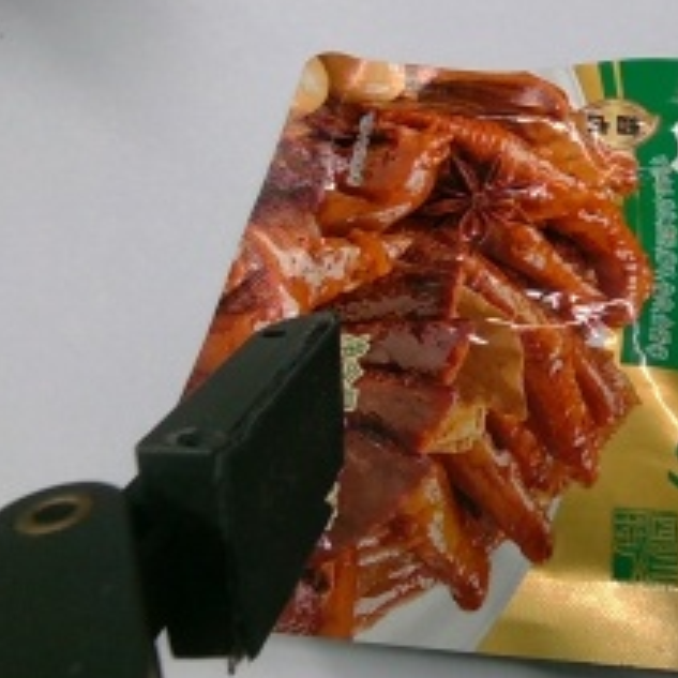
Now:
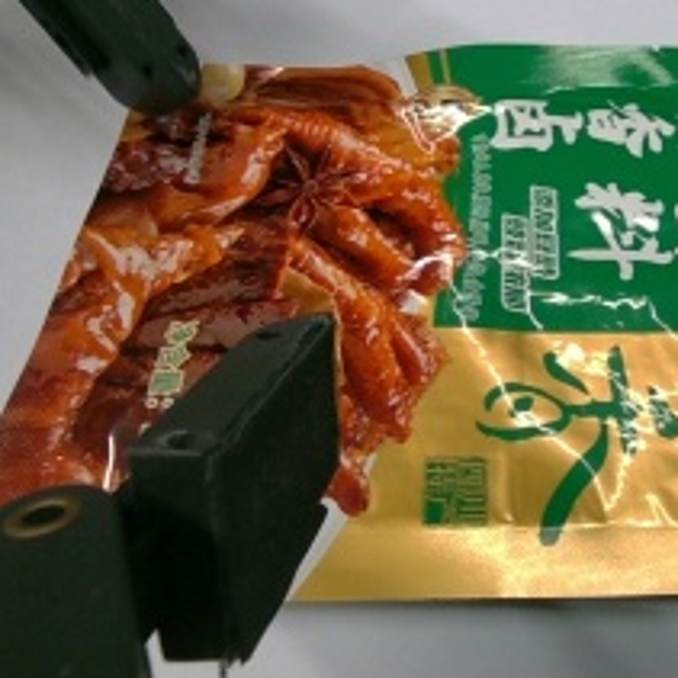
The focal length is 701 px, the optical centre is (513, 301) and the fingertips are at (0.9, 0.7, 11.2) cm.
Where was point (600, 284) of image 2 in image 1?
out of view
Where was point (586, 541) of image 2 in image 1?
out of view
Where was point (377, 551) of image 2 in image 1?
[563, 604]
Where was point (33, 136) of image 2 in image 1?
[192, 134]
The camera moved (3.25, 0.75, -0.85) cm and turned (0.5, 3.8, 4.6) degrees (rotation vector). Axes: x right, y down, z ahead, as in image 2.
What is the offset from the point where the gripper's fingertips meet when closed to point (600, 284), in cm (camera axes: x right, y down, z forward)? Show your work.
Same point in image 1: out of view, so can't triangulate
Depth ≈ 17.1 cm
Right of the camera = (x - centre x) * depth / focal length = (600 - 513) * 17.1 / 701 = 2.1 cm
Down from the camera = (y - centre y) * depth / focal length = (284 - 301) * 17.1 / 701 = -0.4 cm
From the fingertips = (right, down, depth) - fingertips = (2.1, -0.4, 17.1) - (0.9, 0.7, 11.2) = (1.2, -1.1, 5.9) cm
Between the fingers? no
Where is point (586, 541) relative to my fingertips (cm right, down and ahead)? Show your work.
Same point in image 1: out of view, so can't triangulate
Depth ≈ 14.0 cm
Right of the camera = (x - centre x) * depth / focal length = (586 - 513) * 14.0 / 701 = 1.5 cm
Down from the camera = (y - centre y) * depth / focal length = (541 - 301) * 14.0 / 701 = 4.8 cm
From the fingertips = (right, down, depth) - fingertips = (1.5, 4.8, 14.0) - (0.9, 0.7, 11.2) = (0.6, 4.1, 2.8) cm
Between the fingers? no
